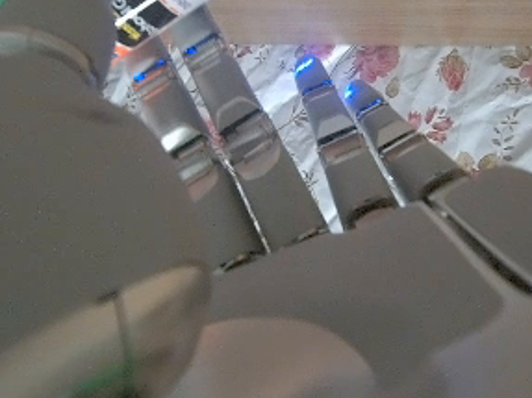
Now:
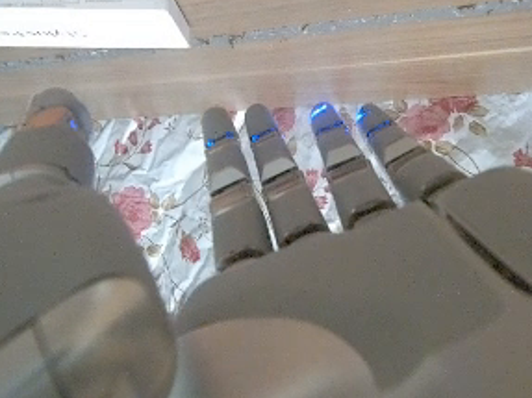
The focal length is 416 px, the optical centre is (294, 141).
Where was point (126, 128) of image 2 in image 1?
hidden
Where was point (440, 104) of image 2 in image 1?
out of view
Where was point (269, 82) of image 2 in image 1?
[394, 6]
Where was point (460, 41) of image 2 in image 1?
out of view
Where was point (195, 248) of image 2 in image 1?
hidden
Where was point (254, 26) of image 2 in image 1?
out of view
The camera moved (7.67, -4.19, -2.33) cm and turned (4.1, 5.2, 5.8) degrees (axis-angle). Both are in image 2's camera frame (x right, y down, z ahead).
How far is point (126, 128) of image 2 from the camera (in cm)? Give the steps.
In image 1: hidden, so can't triangulate
Depth ≈ 65.8 cm
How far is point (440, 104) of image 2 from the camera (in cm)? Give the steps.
In image 1: out of view, so can't triangulate
Depth ≈ 51.8 cm
